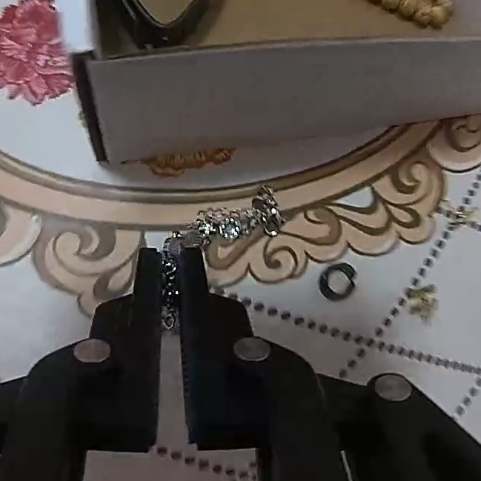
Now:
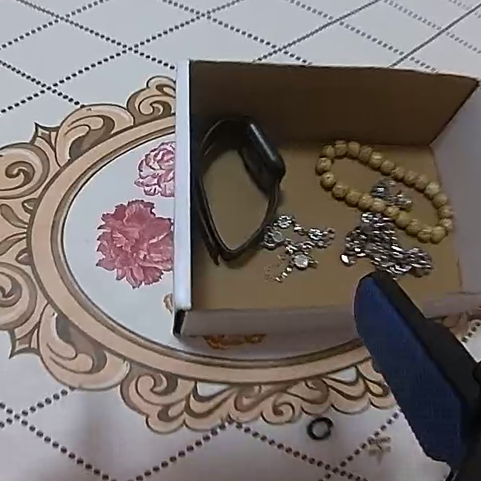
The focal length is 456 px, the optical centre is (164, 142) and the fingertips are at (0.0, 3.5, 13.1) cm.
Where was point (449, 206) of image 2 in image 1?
out of view
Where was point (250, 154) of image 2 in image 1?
out of view
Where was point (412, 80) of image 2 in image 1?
out of view
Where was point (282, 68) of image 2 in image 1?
out of view
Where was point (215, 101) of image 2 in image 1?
out of view
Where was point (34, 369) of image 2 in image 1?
out of view
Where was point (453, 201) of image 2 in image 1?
out of view
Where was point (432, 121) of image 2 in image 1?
out of view
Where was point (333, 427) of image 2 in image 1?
[357, 278]
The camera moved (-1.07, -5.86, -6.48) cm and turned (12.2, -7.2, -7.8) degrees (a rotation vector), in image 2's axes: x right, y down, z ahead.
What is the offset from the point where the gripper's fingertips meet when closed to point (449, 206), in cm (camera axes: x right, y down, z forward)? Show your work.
In image 1: out of view, so can't triangulate
Estimated depth ≈ 24.3 cm
Right of the camera ≈ 17.8 cm
Down from the camera ≈ 4.0 cm
From the fingertips = (right, down, depth) - fingertips = (17.8, 4.0, 24.3) - (0.0, 3.5, 13.1) = (17.8, 0.5, 11.2) cm
Between the fingers? no
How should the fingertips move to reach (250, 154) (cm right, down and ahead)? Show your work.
In image 1: out of view, so can't triangulate
Estimated depth ≈ 24.6 cm
Right of the camera = (x - centre x) · depth / focal length = (250 - 164) · 24.6 / 456 = 4.6 cm
Down from the camera = (y - centre y) · depth / focal length = (154 - 142) · 24.6 / 456 = 0.6 cm
From the fingertips = (right, down, depth) - fingertips = (4.6, 0.6, 24.6) - (0.0, 3.5, 13.1) = (4.6, -2.9, 11.5) cm
Between the fingers? no
